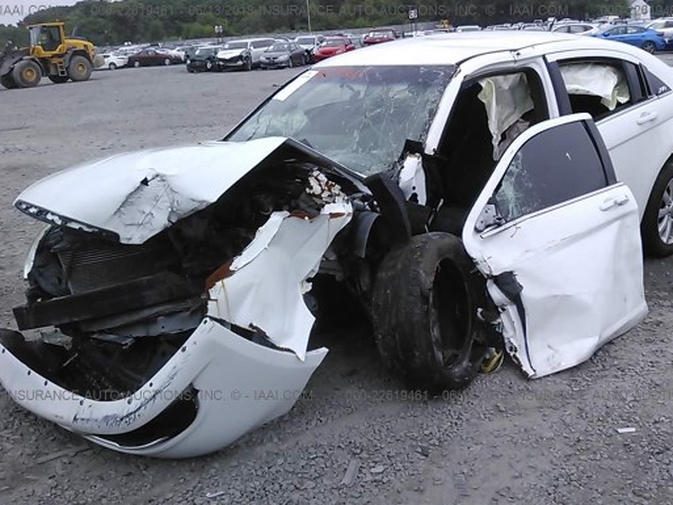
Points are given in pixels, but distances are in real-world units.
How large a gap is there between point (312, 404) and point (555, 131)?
2.01 m

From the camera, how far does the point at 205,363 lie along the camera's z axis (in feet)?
8.94

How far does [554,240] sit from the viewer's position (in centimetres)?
367

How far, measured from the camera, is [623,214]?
157 inches

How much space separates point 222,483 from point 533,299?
1.69 meters

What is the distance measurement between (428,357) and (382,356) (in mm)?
225

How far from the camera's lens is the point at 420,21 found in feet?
195

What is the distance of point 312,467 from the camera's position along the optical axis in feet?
9.91

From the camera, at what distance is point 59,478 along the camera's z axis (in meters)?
3.00

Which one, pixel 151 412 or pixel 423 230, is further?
pixel 423 230

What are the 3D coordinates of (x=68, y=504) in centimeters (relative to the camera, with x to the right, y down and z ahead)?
(-103, 97, 283)

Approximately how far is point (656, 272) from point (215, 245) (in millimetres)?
3214

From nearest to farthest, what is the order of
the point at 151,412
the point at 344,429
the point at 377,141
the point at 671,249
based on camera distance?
the point at 151,412
the point at 344,429
the point at 377,141
the point at 671,249

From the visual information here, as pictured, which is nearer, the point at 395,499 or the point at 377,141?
the point at 395,499

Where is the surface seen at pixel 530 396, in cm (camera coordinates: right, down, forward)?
(93, 69, 350)

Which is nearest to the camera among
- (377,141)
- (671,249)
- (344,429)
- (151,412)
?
(151,412)

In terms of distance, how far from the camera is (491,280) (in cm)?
352

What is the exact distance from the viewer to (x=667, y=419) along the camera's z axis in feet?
10.7

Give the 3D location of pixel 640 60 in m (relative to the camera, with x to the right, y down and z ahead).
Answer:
(2.17, -1.36, 5.18)

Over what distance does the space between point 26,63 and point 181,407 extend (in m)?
26.8

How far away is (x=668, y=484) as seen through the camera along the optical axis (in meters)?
2.82

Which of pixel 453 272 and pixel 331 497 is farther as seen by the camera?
pixel 453 272

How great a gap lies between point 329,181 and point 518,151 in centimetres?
111
